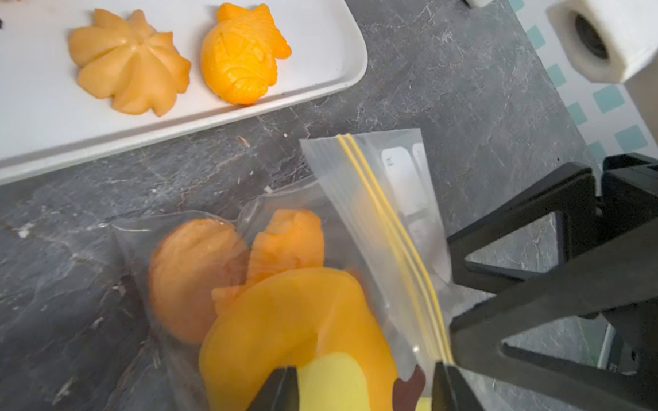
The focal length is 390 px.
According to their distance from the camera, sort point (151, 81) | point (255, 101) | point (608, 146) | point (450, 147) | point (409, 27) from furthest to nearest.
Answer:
point (608, 146)
point (409, 27)
point (450, 147)
point (255, 101)
point (151, 81)

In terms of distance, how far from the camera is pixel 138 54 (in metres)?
0.152

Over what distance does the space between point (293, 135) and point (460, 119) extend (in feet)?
0.556

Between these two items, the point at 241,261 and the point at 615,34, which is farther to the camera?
the point at 241,261

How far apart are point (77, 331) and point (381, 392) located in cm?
9.5

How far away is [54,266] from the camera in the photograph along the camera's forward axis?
0.132 meters

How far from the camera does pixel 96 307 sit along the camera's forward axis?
0.135 meters

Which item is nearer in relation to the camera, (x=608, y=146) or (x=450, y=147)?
(x=450, y=147)

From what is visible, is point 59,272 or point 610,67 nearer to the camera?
point 610,67

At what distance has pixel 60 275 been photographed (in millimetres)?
132

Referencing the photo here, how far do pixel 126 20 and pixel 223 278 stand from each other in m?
0.112

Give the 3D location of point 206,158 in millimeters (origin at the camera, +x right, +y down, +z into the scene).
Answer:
(-52, -20, 171)

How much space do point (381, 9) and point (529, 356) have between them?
255 millimetres

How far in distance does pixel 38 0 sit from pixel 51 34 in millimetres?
14

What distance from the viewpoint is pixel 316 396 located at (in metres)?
0.100

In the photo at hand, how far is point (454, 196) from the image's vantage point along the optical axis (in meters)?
0.268

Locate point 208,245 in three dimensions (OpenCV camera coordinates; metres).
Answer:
(-0.043, 0.013, 0.145)

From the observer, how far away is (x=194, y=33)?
184 mm

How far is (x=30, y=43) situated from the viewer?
0.470 feet

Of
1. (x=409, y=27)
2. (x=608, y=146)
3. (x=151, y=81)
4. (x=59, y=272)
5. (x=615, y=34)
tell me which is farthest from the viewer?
(x=608, y=146)

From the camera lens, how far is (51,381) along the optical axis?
0.406 feet

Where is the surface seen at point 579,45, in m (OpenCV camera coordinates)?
(0.081, -0.048, 0.114)
